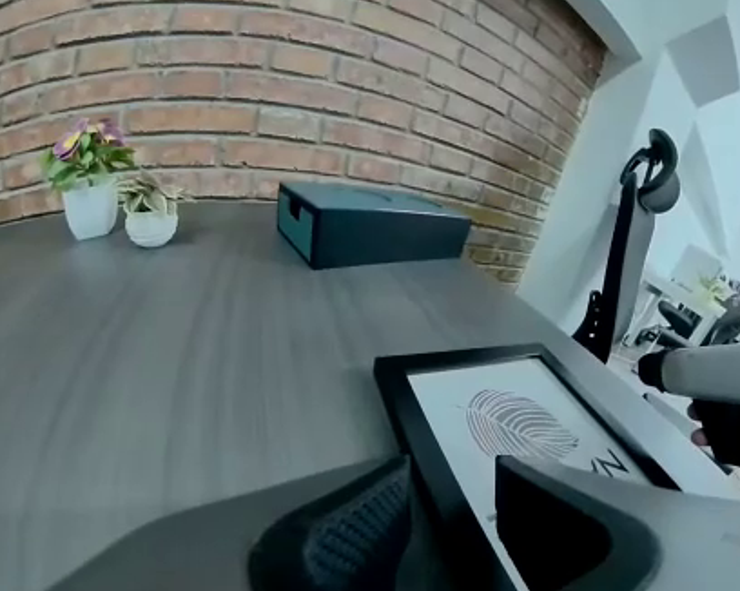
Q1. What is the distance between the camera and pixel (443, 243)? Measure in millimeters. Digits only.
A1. 381

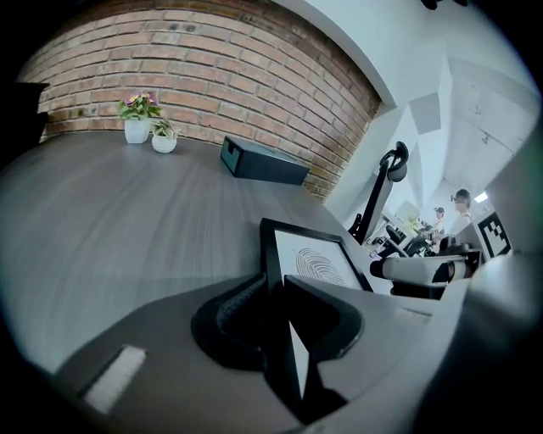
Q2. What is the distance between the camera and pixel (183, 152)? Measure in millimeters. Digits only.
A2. 287

